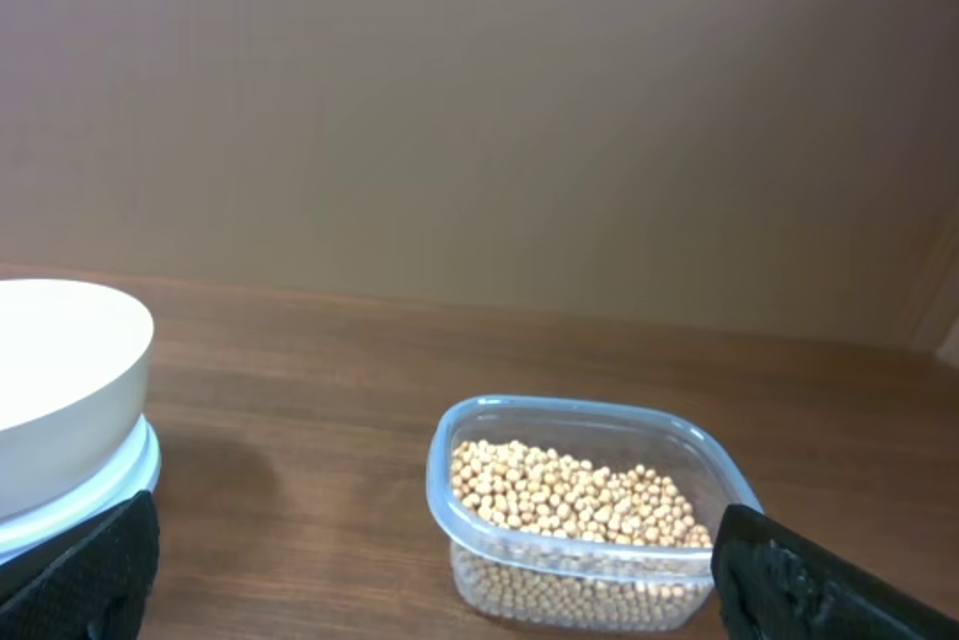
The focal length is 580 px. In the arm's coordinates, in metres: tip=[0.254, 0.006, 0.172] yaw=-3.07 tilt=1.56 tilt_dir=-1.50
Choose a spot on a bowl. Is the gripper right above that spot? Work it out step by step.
Bowl: at (11, 356)
Where the gripper would land: below the picture
Error right in the picture: about -0.258 m
Error up in the picture: about 0.240 m
Picture right, in the arm's axes = (cos(yaw), sin(yaw)) = (cos(-3.07), sin(-3.07)) = (-0.997, -0.072)
Picture up, in the arm's axes = (-sin(yaw), cos(yaw)) = (0.072, -0.997)
Move = error right * picture right + error up * picture up = -0.258 * (-0.997, -0.072) + 0.240 * (0.072, -0.997) = (0.275, -0.221) m
Goal = tip + move = (0.254, 0.006) + (0.275, -0.221) = (0.529, -0.215) m
Distance to move = sqrt(0.275^2 + (-0.221)^2) = 0.353 m
Lined up (within 0.02 m)? 0.353 >= 0.02, so no
